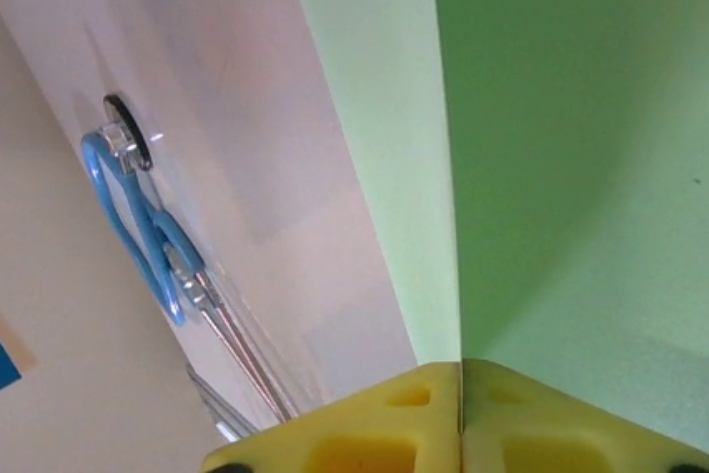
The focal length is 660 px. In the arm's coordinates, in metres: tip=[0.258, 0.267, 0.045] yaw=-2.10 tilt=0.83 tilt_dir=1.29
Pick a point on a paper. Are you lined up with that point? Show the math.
Paper: at (590, 62)
Where the gripper would land, going straight down: (588, 289)
Error right in the image ≈ -0.005 m
Error up in the image ≈ 0.041 m
Image right, in the arm's axes = (cos(yaw), sin(yaw)) = (cos(-2.10), sin(-2.10)) = (-0.505, -0.863)
Image up, in the arm's axes = (-sin(yaw), cos(yaw)) = (0.863, -0.505)
Move = error right × image right + error up × image up = -0.005 × (-0.505, -0.863) + 0.041 × (0.863, -0.505) = (0.038, -0.016) m
New position = tip + move = (0.258, 0.267) + (0.038, -0.016) = (0.296, 0.251) m
Distance to move = √(0.038² + (-0.016)²) = 0.041 m
Lined up (within 0.02 m)? 0.041 ≥ 0.02, so no
